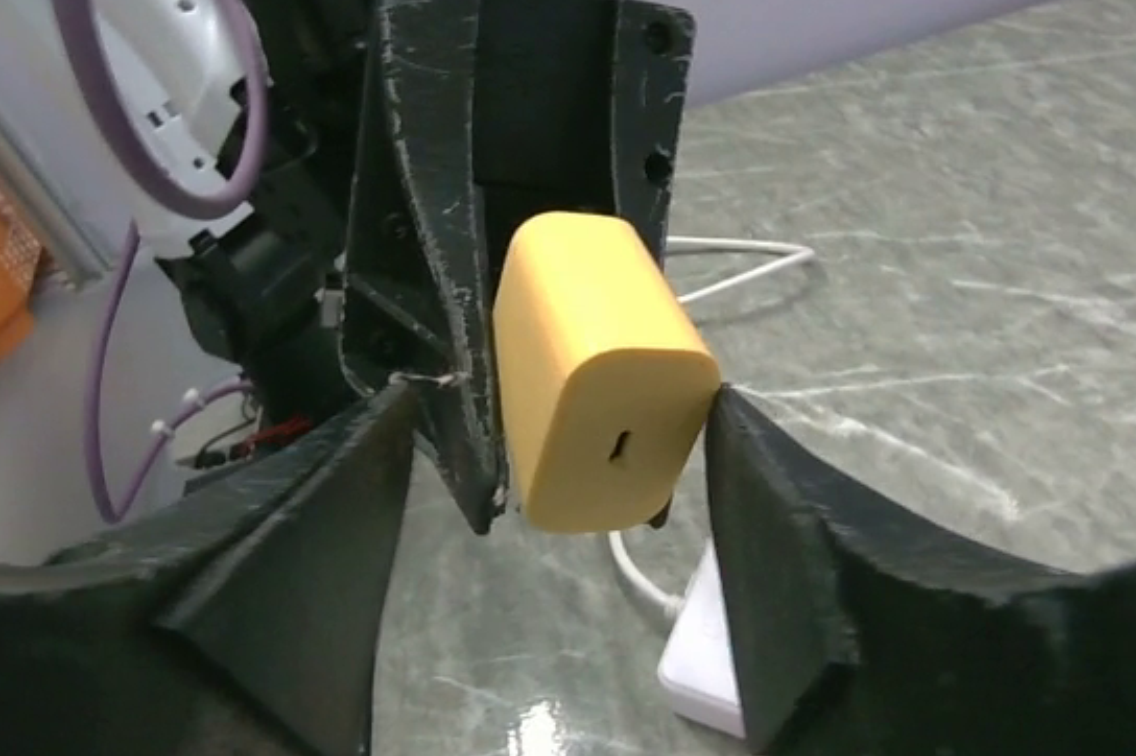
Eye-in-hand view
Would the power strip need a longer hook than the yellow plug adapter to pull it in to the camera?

yes

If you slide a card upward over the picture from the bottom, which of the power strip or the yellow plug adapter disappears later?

the yellow plug adapter

